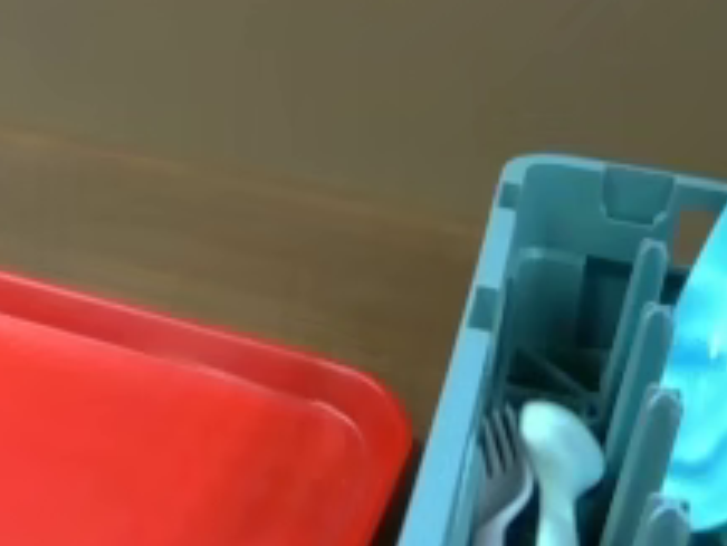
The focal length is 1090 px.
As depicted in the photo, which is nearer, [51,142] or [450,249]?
[450,249]

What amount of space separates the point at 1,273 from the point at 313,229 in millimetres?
183

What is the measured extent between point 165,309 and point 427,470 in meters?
0.271

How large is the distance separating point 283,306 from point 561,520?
217mm

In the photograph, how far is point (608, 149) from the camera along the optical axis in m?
0.598

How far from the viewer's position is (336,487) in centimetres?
40.3

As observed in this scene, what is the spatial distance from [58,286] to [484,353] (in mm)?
240

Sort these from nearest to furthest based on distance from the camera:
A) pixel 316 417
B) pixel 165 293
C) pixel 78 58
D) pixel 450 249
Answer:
pixel 316 417, pixel 165 293, pixel 450 249, pixel 78 58

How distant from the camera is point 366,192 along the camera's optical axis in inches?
25.43

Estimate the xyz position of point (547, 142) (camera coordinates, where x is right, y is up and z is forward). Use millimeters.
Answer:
(101, 73, 605)

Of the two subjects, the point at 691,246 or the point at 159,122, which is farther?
the point at 159,122

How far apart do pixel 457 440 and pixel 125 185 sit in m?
0.401

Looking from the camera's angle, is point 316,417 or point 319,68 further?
point 319,68

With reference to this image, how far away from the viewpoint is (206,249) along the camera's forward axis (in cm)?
56.8

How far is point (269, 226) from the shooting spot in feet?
1.986

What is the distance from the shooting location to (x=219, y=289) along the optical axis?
0.534 metres

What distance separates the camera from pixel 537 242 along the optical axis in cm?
46.7

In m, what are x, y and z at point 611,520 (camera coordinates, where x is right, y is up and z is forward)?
(0.076, -0.076, 0.343)

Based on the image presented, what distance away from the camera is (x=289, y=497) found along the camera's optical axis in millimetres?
397

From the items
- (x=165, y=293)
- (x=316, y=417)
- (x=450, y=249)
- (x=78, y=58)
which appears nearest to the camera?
(x=316, y=417)

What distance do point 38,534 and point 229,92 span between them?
339 mm

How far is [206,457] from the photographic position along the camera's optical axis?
16.18 inches

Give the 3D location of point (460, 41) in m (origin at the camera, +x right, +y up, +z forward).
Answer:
(0.053, 0.127, 0.593)
